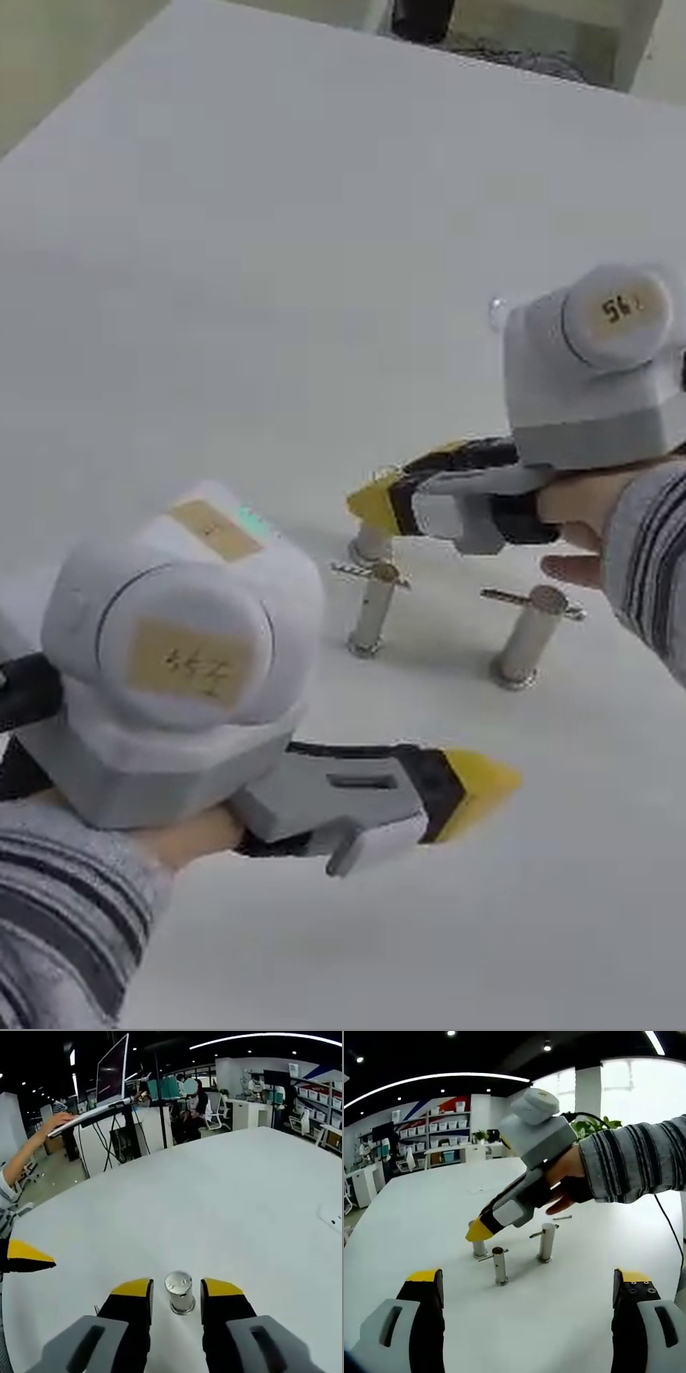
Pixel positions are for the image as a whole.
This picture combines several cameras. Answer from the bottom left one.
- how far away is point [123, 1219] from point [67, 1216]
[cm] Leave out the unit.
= 13.0
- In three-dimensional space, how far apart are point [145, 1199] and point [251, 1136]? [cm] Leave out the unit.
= 53.4
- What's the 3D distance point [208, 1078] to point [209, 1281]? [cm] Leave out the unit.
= 610.5
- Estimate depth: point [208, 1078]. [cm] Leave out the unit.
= 426.8
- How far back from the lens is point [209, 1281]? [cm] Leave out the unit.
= 9.5
